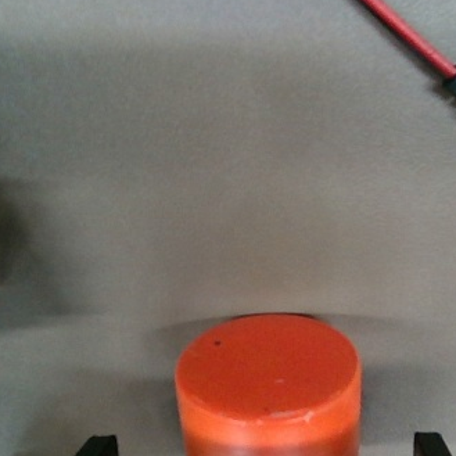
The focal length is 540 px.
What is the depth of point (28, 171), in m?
0.134
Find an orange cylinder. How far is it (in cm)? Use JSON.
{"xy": [266, 441], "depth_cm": 11.8}
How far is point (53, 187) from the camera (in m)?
0.136
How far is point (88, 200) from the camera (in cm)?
13.8
